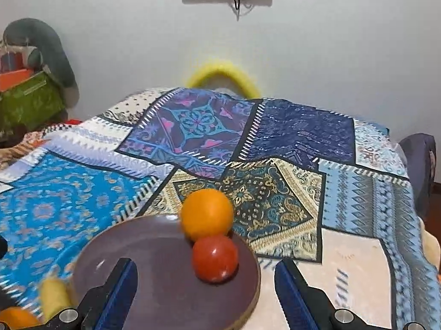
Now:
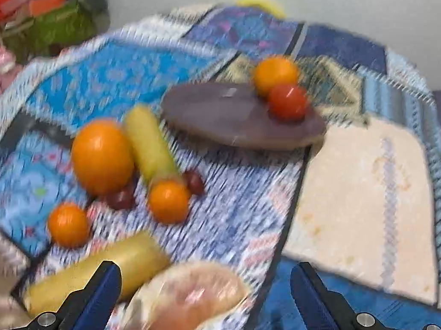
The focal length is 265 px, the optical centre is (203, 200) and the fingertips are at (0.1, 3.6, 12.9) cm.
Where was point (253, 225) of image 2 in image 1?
out of view
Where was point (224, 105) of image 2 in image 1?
[141, 262]
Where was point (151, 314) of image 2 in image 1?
out of view
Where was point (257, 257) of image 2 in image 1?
out of view
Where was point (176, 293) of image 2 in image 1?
out of view
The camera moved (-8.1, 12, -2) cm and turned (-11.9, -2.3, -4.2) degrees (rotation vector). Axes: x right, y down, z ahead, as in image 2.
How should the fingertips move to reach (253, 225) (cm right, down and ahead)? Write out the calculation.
In image 1: out of view, so can't triangulate
Depth ≈ 20.8 cm
Right of the camera = (x - centre x) × depth / focal length = (253 - 203) × 20.8 / 265 = 3.9 cm
Down from the camera = (y - centre y) × depth / focal length = (225 - 200) × 20.8 / 265 = 2.0 cm
From the fingertips = (right, down, depth) - fingertips = (3.9, 2.0, 20.8) - (0.1, 3.6, 12.9) = (3.8, -1.6, 7.9) cm
Between the fingers? no
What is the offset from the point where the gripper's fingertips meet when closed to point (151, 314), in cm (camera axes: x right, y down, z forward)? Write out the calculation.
In image 1: out of view, so can't triangulate
Depth ≈ 14.8 cm
Right of the camera ≈ -3.2 cm
Down from the camera ≈ 6.9 cm
From the fingertips = (right, down, depth) - fingertips = (-3.2, 6.9, 14.8) - (0.1, 3.6, 12.9) = (-3.3, 3.3, 1.9) cm
Between the fingers? no
